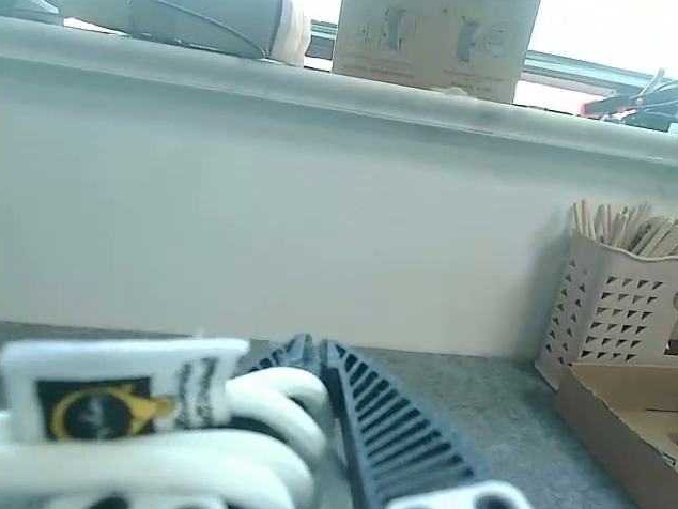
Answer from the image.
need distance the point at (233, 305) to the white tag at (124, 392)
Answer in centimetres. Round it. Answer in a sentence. My estimate is 47 cm.
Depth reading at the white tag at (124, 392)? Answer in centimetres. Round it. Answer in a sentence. The camera is 8 cm from the white tag at (124, 392).
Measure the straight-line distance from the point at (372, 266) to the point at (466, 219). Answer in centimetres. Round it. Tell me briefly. About 12 cm, straight-line.
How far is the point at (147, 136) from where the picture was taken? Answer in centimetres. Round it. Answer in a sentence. I'd say 47 cm.
